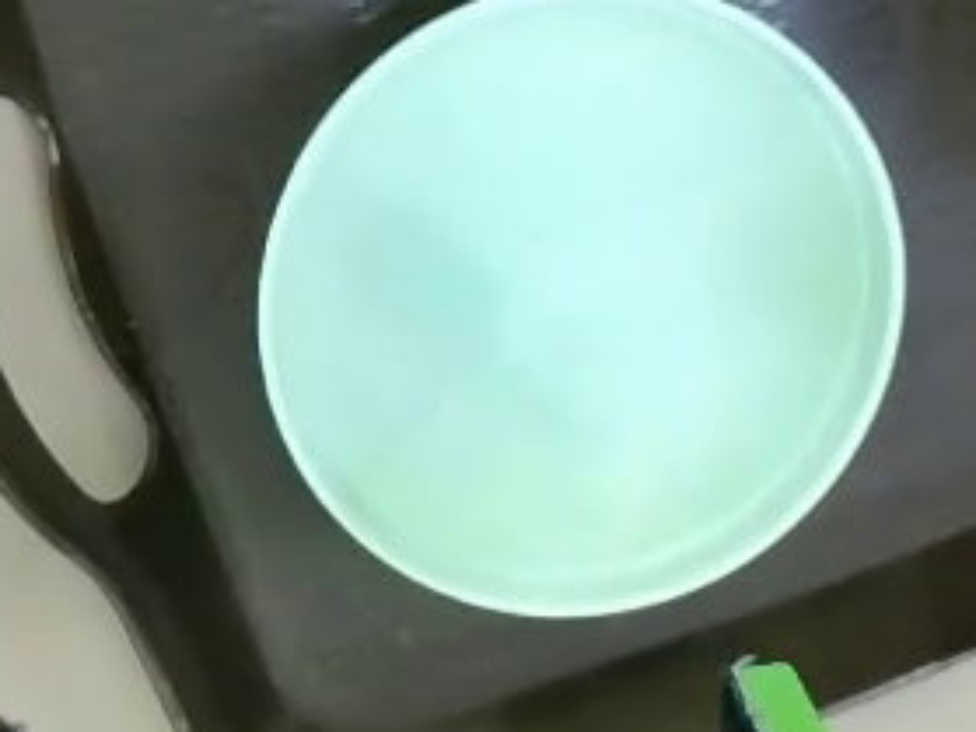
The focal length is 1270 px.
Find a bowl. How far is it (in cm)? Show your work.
Location: (578, 292)
Edges: (257, 297), (904, 297)
Span in pixels = 904 - 257 = 647 px
Real span: about 11.5 cm
Distance = focal length * real span / span in pixels = 1270 * 11.5 / 647 = 22.6 cm
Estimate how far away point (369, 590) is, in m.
0.28
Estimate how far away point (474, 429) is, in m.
0.24
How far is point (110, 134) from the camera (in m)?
0.25
